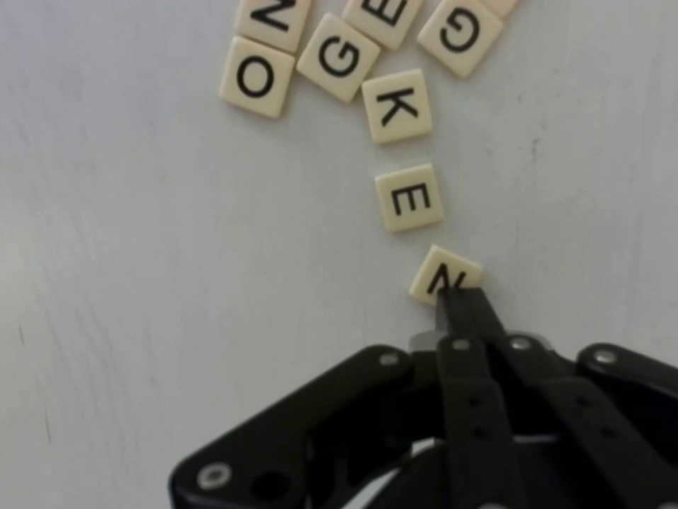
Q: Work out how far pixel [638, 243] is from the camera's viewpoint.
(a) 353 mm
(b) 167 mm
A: b
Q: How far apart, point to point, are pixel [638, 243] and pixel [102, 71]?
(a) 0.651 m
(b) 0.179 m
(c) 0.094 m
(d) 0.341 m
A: b
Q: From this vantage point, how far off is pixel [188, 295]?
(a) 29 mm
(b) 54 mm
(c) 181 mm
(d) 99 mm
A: c
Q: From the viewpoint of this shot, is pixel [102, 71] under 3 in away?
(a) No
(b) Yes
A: a
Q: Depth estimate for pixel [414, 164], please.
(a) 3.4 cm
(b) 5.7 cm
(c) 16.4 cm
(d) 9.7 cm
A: c
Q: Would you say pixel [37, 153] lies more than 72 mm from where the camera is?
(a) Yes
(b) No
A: a
